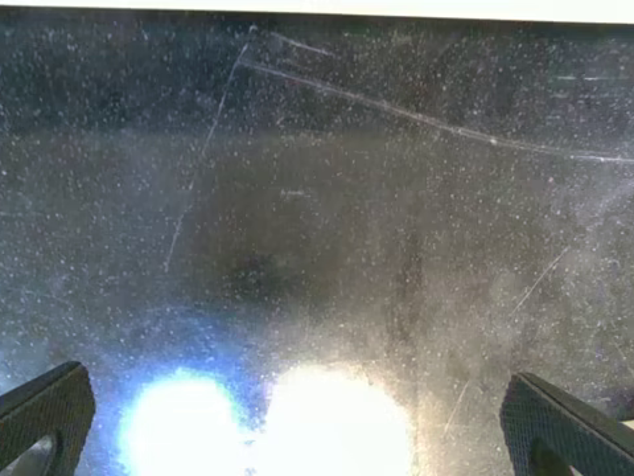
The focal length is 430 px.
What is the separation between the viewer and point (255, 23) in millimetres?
240

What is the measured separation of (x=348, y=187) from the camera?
9.44 inches

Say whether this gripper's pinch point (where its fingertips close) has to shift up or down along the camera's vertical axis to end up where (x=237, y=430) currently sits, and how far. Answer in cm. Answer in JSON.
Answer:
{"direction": "down", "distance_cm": 6.8}

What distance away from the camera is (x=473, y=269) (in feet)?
0.802

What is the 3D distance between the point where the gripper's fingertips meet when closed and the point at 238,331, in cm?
13.2

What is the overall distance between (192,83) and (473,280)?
0.189 meters

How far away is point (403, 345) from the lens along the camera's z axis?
0.773ft

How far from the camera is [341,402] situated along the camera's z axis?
0.228 meters

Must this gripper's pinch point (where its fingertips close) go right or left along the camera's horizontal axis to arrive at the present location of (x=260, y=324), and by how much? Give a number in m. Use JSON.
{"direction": "left", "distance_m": 0.026}

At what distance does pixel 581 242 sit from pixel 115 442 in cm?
27.6

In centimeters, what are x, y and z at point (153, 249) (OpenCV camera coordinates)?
(-8.6, 0.6, 22.3)

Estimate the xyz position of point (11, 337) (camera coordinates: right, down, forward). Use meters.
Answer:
(-0.155, 0.050, 0.210)

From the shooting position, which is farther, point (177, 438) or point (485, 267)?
point (485, 267)

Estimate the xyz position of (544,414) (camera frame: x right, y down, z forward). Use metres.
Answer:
(0.043, 0.033, 0.083)

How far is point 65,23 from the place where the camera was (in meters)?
0.227

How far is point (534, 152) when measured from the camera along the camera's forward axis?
0.255m

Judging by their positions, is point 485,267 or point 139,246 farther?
point 485,267

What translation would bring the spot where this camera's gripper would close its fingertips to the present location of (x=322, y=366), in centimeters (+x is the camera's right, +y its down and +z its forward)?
(0.7, 3.7, 13.0)

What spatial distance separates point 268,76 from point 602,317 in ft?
0.763

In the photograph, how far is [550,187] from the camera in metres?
0.255

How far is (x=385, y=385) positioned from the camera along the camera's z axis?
0.762 feet

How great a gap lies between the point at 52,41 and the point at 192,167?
0.101m

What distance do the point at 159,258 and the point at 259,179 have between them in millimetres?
68

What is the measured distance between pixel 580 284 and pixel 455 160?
10.1 cm

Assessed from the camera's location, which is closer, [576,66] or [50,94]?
[50,94]
